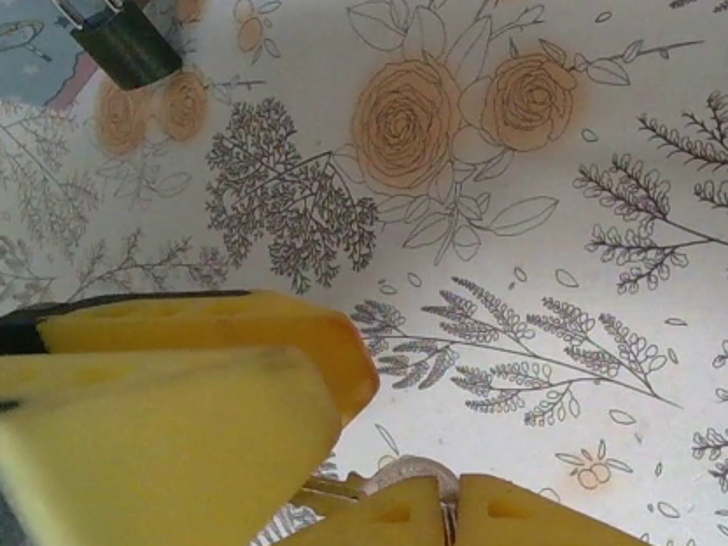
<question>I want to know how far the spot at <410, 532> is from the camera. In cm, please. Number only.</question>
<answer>7.5</answer>
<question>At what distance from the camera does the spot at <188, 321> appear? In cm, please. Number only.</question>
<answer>12.9</answer>
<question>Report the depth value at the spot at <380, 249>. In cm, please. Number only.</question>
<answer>21.0</answer>
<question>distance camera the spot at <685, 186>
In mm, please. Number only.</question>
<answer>153</answer>
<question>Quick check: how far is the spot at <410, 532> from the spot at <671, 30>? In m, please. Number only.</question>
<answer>0.135</answer>
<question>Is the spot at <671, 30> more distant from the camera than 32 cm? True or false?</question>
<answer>False</answer>
